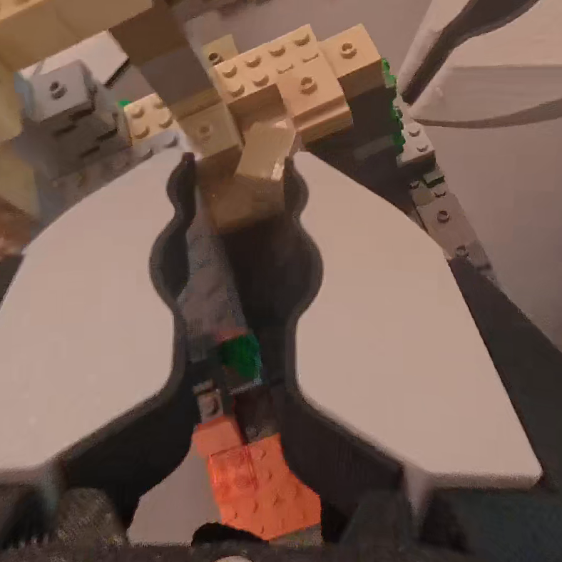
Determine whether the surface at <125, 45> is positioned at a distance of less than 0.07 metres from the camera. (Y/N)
N
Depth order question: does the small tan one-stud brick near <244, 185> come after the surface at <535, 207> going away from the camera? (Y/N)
N
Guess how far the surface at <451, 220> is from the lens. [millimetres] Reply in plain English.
Seen from the camera, the surface at <451, 220> lies at a depth of 235 millimetres.
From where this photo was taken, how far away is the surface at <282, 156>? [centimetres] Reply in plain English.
From where the picture was taken, the surface at <282, 156> is about 15.2 centimetres away.
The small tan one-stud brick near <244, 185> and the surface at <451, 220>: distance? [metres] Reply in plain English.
The distance of the small tan one-stud brick near <244, 185> from the surface at <451, 220> is about 0.108 metres.
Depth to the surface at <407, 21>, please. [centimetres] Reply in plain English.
Along the camera's viewing axis, the surface at <407, 21> is 27.1 centimetres out.
